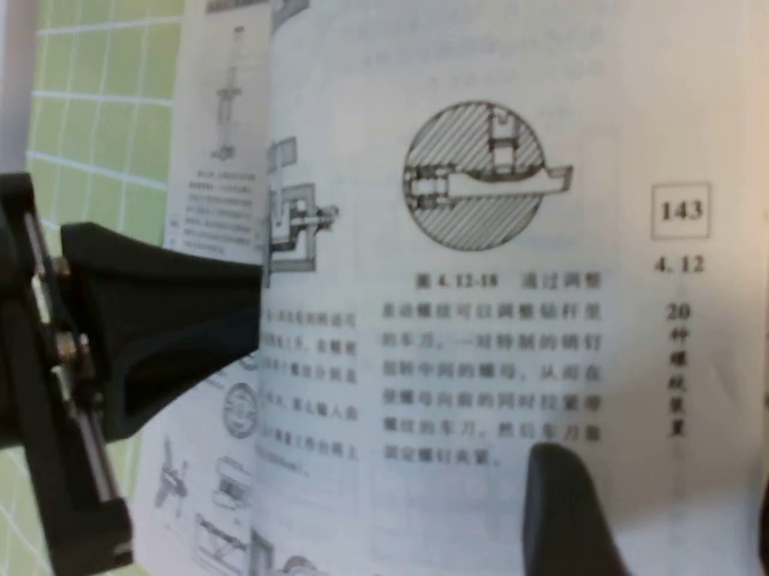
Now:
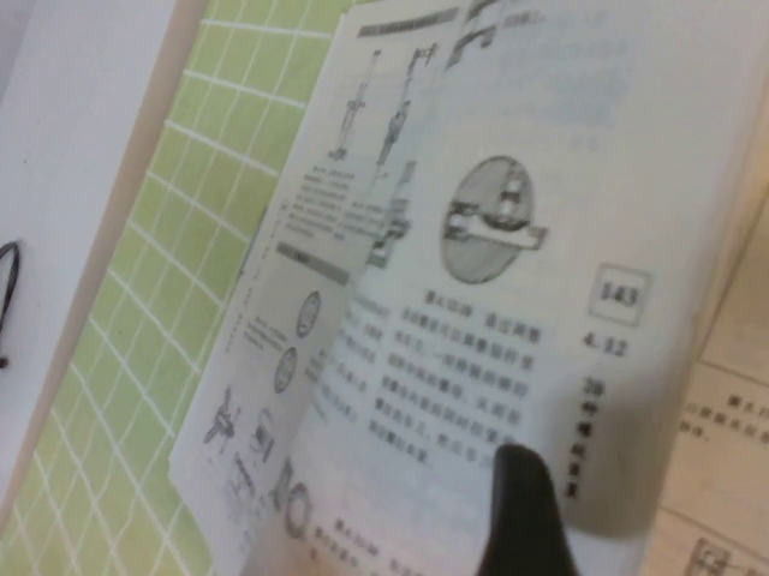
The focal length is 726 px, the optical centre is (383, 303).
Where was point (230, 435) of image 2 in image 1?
[182, 494]
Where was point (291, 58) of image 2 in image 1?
[146, 52]
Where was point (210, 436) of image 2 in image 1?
[162, 497]
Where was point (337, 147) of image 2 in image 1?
[219, 144]
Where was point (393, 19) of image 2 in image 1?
out of view
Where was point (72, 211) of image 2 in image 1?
out of view
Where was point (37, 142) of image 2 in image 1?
out of view
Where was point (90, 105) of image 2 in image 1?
out of view
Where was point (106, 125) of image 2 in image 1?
out of view
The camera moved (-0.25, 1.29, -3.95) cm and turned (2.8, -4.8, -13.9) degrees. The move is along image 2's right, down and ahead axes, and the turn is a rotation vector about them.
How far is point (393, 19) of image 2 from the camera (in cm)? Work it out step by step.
Match in image 1: out of view, so can't triangulate
Depth by eye ≈ 34.4 cm
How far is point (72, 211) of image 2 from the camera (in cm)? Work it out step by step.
Match in image 1: out of view, so can't triangulate
Depth by eye ≈ 68.2 cm
